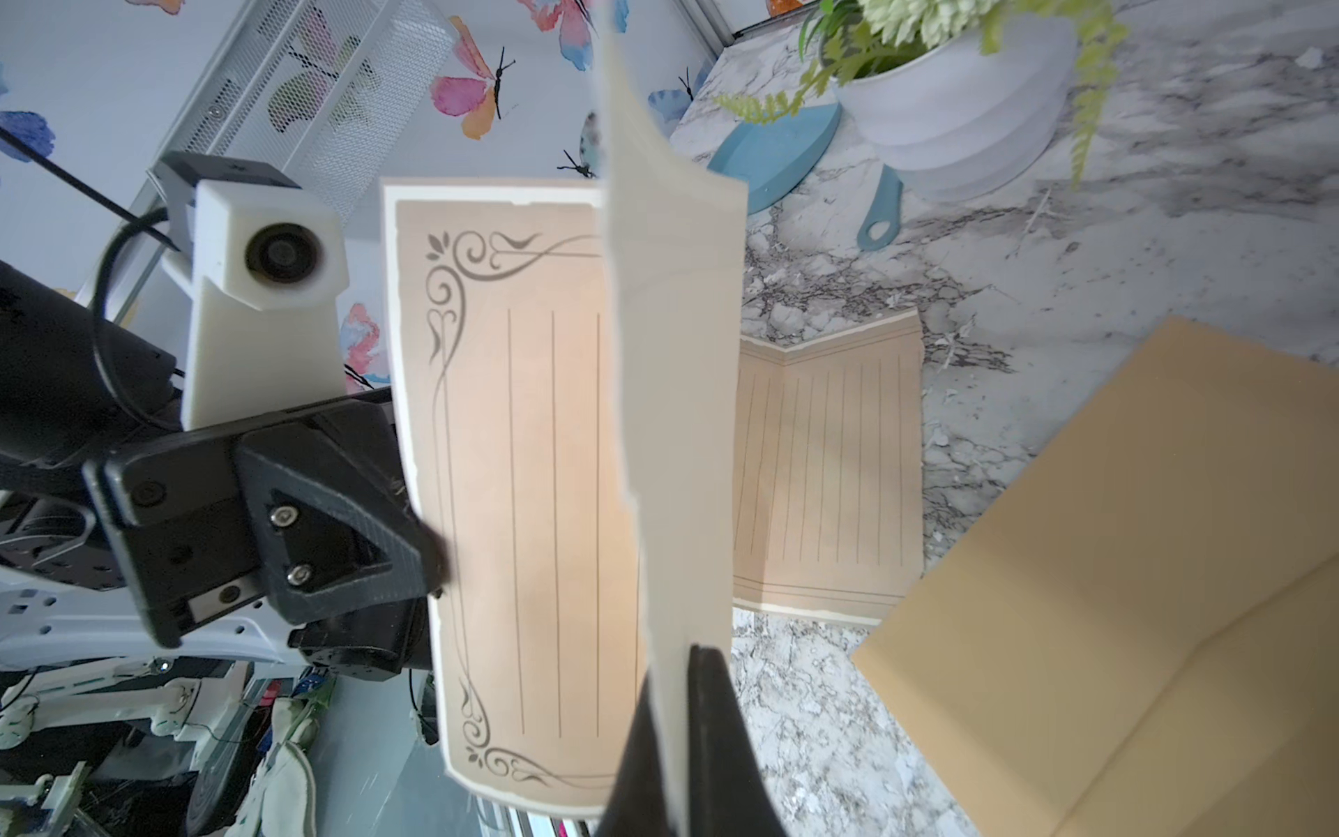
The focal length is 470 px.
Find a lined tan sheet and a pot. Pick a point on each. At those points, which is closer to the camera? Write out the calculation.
Lined tan sheet: pixel (830, 559), depth ≈ 28.0 cm
Pot: pixel (955, 117), depth ≈ 25.4 cm
Depths: 25.4 < 28.0
Closer: pot
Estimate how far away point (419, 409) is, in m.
0.128
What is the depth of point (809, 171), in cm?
43.5
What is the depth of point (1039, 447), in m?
0.235
